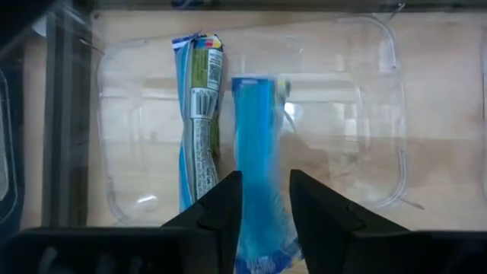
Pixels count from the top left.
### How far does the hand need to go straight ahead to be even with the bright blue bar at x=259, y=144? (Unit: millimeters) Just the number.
23

